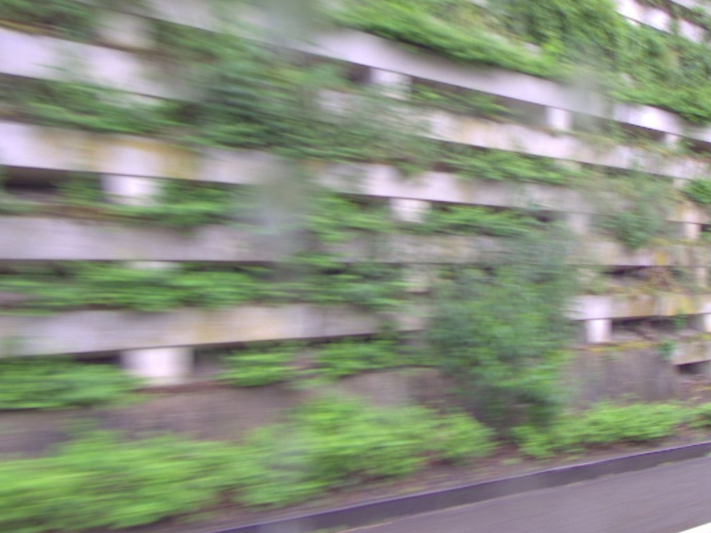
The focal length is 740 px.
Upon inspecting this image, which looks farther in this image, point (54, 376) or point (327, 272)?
point (327, 272)

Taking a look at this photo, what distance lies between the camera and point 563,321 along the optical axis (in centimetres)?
738

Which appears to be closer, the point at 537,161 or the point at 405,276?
the point at 405,276

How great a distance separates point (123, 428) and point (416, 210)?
3108 millimetres

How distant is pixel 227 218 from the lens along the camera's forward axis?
18.7 ft

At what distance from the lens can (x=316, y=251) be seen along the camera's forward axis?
19.7 feet

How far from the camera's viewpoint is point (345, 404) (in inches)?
221

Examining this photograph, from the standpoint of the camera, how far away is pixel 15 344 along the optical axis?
4.75 meters

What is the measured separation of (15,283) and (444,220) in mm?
3536

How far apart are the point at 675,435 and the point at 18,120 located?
6.05m

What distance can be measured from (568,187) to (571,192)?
0.08 meters

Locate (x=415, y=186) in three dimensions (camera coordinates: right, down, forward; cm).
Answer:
(56, -70, 687)

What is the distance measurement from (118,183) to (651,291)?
5882 mm

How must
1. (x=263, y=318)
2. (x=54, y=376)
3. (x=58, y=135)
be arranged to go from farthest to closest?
1. (x=263, y=318)
2. (x=58, y=135)
3. (x=54, y=376)

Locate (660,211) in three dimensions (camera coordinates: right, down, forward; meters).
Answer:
(3.81, -0.67, 8.86)

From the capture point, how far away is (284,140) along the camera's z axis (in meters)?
6.14

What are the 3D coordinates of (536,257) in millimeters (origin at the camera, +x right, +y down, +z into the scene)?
(1784, -96, 7147)

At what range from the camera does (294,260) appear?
19.6ft

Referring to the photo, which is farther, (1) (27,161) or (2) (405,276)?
(2) (405,276)

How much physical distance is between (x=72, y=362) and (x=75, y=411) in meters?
0.60

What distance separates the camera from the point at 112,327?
5.10m

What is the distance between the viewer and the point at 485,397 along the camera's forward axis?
20.1 feet

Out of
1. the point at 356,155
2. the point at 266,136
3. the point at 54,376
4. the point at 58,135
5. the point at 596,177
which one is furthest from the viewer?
the point at 596,177
